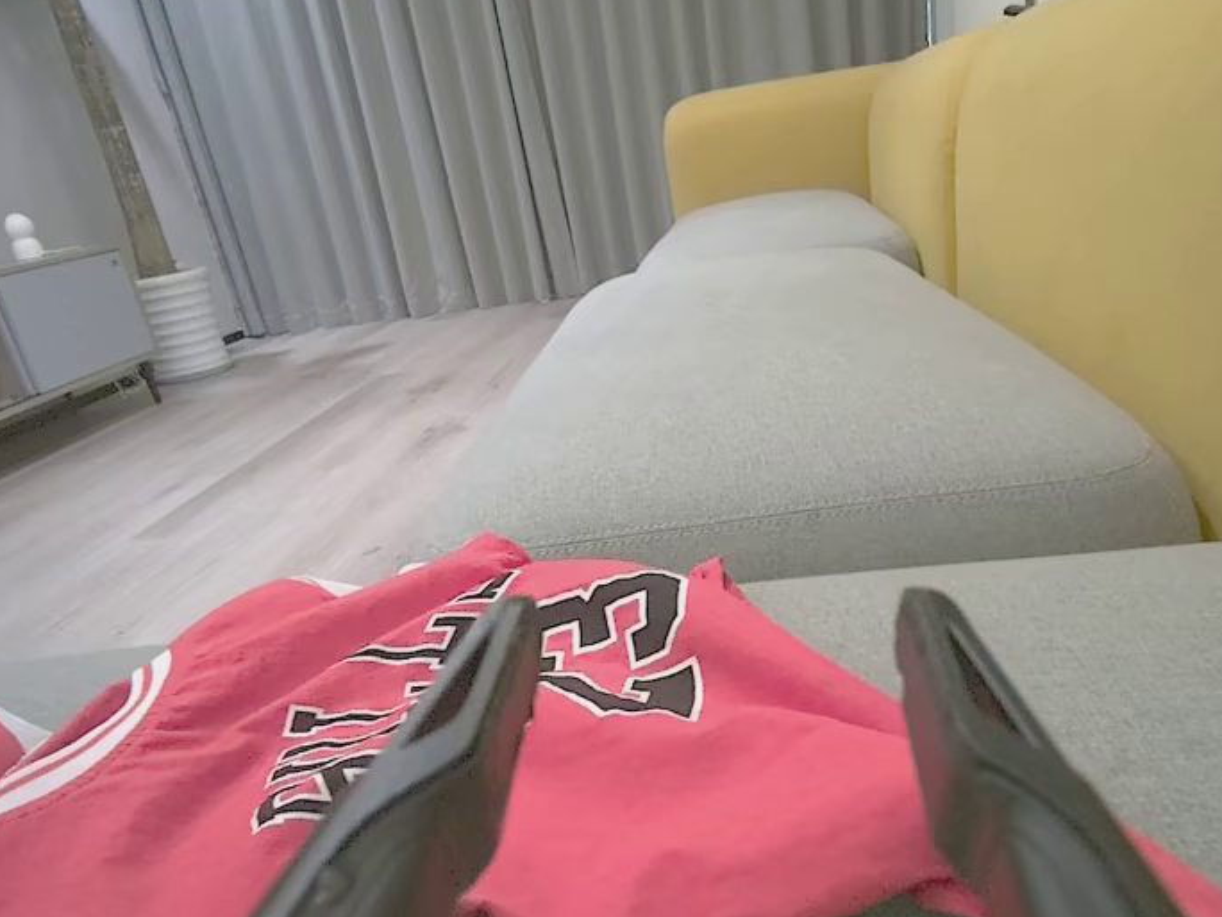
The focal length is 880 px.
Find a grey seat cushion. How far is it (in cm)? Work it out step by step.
Position in the image: (772, 413)
Endpoints: (477, 441), (1090, 389)
Size in the image = sqrt((1090 - 477)^2 + (441 - 389)^2) = 615 px
Physical size: about 49.6 cm
Distance from the camera = focal length * physical size / size in the image = 880 * 49.6 / 615 = 71.0 cm
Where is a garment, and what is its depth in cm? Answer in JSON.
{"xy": [717, 824], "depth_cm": 23.2}
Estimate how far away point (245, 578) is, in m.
1.436
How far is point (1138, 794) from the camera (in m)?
0.245
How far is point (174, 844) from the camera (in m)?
0.268
